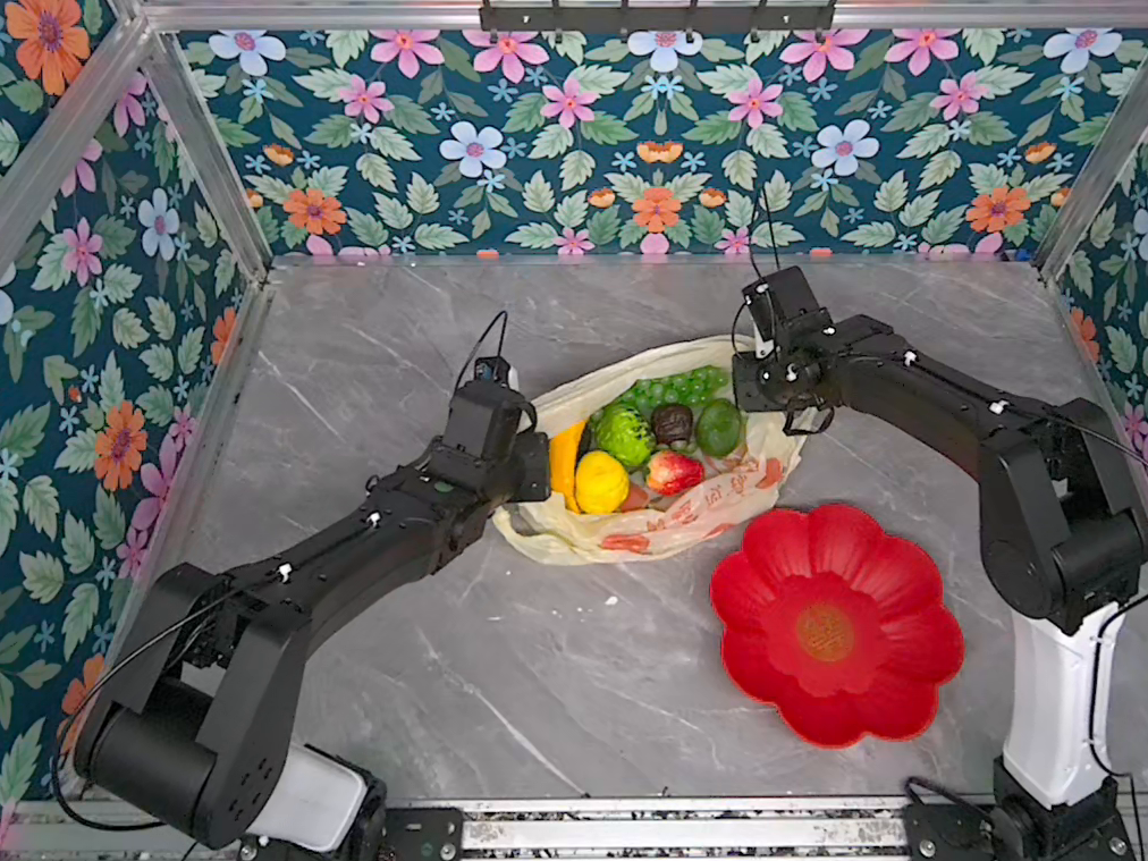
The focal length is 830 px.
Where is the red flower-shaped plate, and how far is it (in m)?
(837, 623), 0.891 m
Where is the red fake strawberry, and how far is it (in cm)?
(670, 472), 96.3 cm
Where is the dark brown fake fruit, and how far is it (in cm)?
(674, 424), 99.7 cm
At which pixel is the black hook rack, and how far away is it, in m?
(556, 18), 0.935 m
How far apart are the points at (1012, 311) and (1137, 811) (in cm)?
65.6
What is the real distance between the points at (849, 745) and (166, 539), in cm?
80.8
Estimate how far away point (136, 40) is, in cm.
94.7
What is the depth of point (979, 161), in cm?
113.9
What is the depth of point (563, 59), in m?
1.021
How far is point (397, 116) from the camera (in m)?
1.082
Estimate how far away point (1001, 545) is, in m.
0.564
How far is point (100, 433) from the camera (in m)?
0.918
